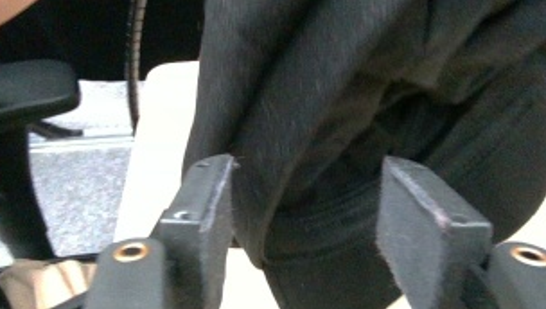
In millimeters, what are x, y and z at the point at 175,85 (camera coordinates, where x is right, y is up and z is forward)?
(-112, 79, 446)

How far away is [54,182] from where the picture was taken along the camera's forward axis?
115.5cm

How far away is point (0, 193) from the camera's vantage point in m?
0.446

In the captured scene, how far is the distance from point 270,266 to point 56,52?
1.199 metres

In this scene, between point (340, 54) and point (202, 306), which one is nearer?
point (202, 306)

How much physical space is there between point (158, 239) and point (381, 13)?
75mm

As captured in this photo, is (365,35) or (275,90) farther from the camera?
(275,90)

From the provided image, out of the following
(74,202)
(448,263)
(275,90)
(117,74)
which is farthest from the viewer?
(117,74)

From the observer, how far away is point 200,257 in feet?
0.234

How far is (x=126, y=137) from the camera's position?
1.269 metres

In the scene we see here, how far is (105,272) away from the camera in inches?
2.39

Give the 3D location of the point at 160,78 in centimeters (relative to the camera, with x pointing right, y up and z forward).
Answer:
(-13.1, 8.9, 45.4)

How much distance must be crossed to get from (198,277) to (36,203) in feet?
1.695

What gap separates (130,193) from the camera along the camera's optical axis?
34.7 centimetres

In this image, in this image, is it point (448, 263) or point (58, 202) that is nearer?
point (448, 263)

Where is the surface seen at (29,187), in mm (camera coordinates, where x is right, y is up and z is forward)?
(-298, -41, 471)

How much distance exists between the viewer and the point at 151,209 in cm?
33.6

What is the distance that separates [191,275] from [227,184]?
2.6cm

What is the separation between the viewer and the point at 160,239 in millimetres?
71

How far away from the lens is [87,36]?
1095 mm

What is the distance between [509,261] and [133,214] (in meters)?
0.313

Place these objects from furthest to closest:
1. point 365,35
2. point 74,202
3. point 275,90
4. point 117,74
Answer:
point 117,74 > point 74,202 > point 275,90 > point 365,35

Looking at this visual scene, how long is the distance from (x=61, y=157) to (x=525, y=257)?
1355mm
